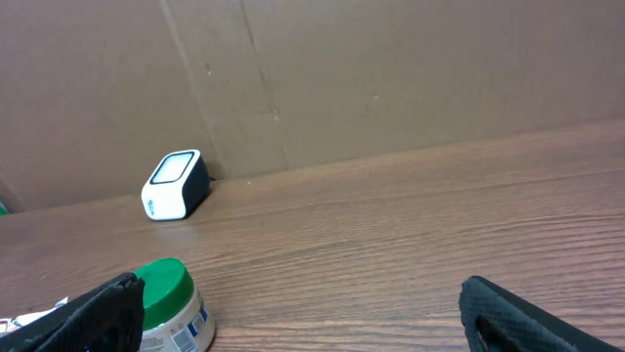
Which way is the jar, left or right of the gripper jaws? Answer: left
How much approach distance remains between the fingertips and the jar? Give it in centimetres. Answer: about 12.4 centimeters
vertical distance from gripper axis to the jar (gripper frame)? Give it in centimetres. Answer: 16.2 centimeters down
